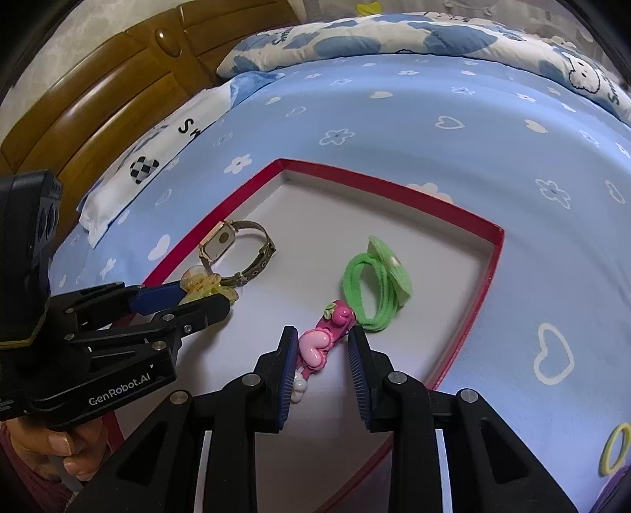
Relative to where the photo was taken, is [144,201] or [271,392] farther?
[144,201]

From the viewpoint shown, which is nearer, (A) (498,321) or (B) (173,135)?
(A) (498,321)

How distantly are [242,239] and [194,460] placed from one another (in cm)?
17.7

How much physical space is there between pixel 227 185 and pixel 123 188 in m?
0.350

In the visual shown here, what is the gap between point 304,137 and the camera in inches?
10.91

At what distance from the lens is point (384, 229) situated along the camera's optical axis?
0.165 metres

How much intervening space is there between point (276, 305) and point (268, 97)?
0.526 metres

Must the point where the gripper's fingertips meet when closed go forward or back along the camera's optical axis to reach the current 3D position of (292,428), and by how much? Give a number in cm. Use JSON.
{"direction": "back", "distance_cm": 2.1}

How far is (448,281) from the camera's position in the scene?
13.0 centimetres

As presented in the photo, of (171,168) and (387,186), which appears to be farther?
(171,168)

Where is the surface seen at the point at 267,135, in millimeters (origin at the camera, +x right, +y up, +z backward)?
(-78, 201, -316)

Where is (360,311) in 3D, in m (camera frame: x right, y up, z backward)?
(0.022, -0.022, -0.130)

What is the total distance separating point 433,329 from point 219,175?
30.7cm

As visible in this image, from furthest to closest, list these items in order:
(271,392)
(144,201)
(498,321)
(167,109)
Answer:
1. (167,109)
2. (144,201)
3. (498,321)
4. (271,392)

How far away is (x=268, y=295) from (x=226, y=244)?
69 millimetres

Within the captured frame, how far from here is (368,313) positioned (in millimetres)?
135

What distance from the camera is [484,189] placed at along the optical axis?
6.21 inches

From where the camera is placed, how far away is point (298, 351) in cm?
12.1

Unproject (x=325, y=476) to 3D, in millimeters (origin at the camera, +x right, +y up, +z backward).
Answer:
(3, -103, -90)

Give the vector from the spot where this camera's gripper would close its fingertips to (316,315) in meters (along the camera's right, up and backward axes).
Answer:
(-0.003, 0.010, -0.015)

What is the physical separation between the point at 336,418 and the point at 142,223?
14.74 inches

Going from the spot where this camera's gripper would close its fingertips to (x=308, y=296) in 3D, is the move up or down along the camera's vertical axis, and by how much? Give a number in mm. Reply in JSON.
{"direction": "up", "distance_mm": 20}

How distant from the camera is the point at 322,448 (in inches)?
3.91

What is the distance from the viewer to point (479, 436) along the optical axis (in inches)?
1.81

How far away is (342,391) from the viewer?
11.5cm

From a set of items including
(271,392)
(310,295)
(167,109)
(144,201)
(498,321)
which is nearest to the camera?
(271,392)

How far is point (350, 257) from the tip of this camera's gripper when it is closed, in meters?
0.059
